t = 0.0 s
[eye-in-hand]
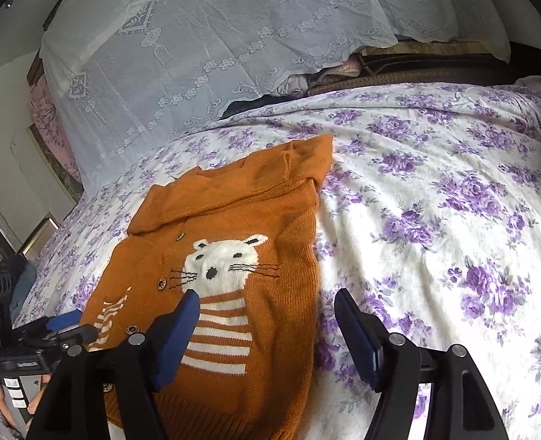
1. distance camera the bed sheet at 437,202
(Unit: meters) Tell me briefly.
Depth: 0.154 m.
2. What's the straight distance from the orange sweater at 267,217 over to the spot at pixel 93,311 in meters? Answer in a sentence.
My estimate is 0.242 m.
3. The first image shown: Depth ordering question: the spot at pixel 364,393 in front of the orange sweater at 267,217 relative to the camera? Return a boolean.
True
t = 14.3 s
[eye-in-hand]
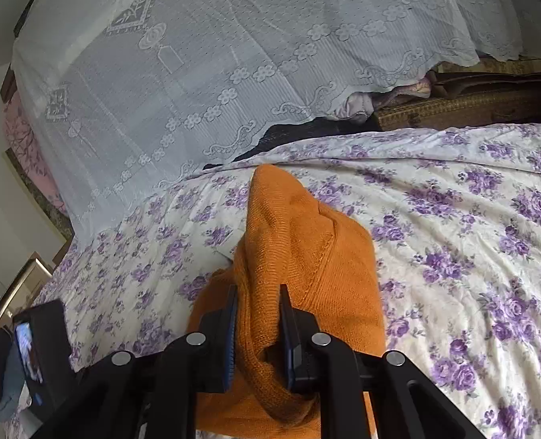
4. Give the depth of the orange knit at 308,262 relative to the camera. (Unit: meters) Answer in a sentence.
That's 0.128 m.
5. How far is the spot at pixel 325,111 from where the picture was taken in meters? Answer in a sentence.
It's 0.518 m away.
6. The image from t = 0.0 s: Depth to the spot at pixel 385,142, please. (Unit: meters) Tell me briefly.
Around 0.255 m.
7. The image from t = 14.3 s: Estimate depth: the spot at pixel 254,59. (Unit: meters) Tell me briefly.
0.480 m.
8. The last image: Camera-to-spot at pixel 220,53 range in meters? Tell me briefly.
About 0.477 m from the camera.
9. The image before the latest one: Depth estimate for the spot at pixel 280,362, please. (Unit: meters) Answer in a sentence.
It's 0.111 m away.
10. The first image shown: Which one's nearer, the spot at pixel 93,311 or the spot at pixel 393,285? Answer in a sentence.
The spot at pixel 393,285 sits closer.
